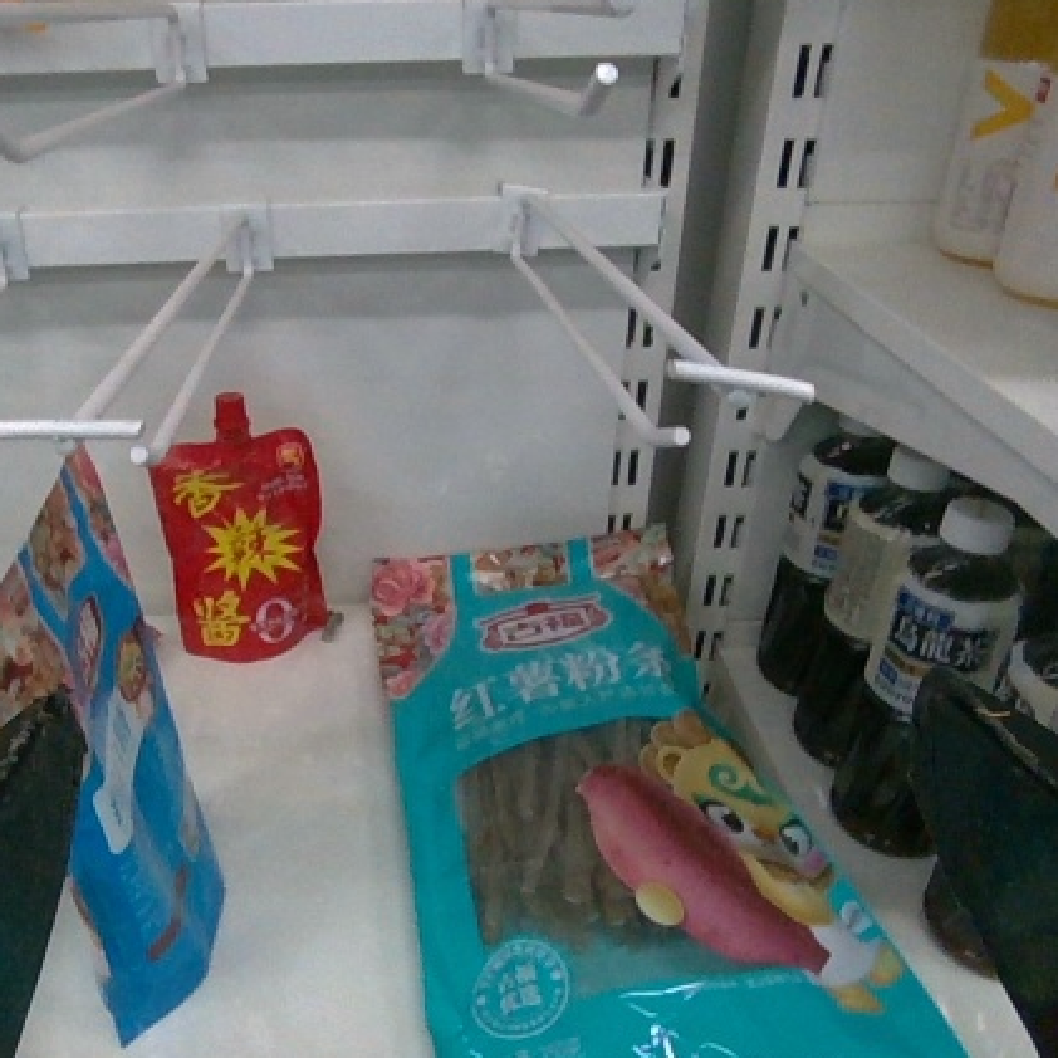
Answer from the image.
<question>Does the red pouch seen at (239, 496) need to move down or up in the image so that it reaches the teal noodle bag seen at (637, 918)?</question>
<answer>down</answer>
<question>Which horizontal direction should the red pouch seen at (239, 496) be moved so that it is in the centre of the image, not off to one side?</question>
<answer>right</answer>
<question>Imagine someone sliding the blue pouch seen at (61, 621) over to the red pouch seen at (239, 496). Right or left, in the image?</question>
<answer>right</answer>
